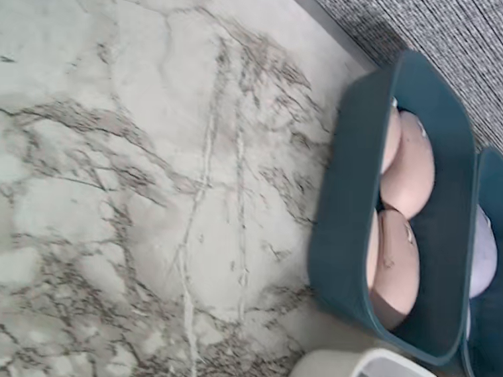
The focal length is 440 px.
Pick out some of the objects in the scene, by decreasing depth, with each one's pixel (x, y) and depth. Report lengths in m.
1. white oval object: [484, 266]; 0.498 m
2. pink egg-shaped object: [406, 187]; 0.430 m
3. dark blue plastic bin: [433, 334]; 0.398 m
4. pink egg-shaped object: [393, 291]; 0.389 m

